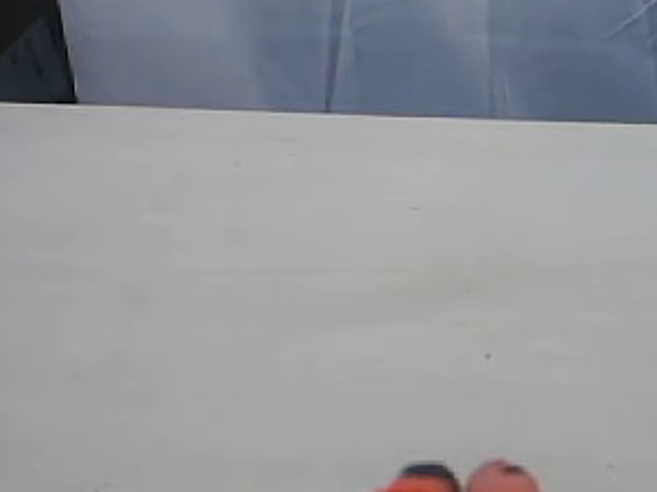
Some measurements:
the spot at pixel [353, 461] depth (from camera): 41.8 centimeters.
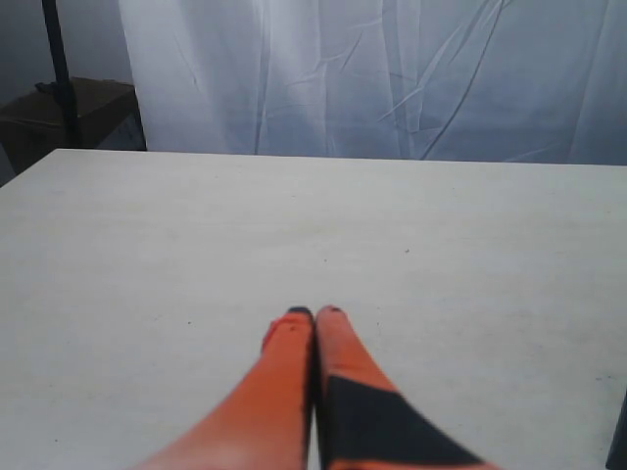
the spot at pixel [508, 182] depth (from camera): 62.8 centimeters.
